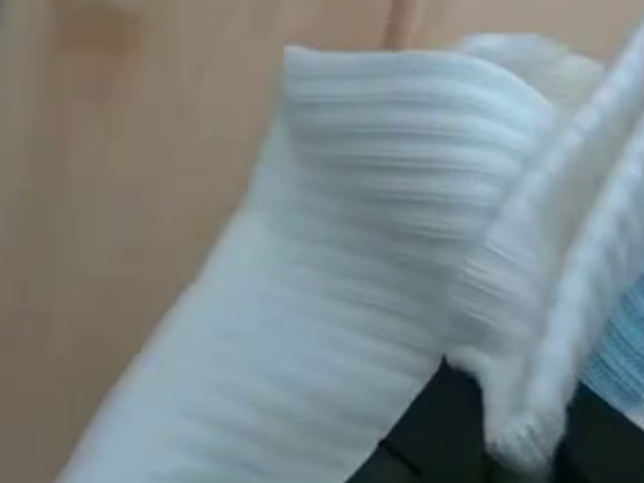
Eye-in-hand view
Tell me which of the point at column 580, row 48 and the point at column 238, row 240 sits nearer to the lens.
the point at column 238, row 240
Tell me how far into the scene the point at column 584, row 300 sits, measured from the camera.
around 0.094 meters
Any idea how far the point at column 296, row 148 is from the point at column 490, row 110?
around 0.035 meters
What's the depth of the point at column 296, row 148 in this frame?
around 0.129 meters
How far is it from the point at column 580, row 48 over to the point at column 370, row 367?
around 0.149 meters
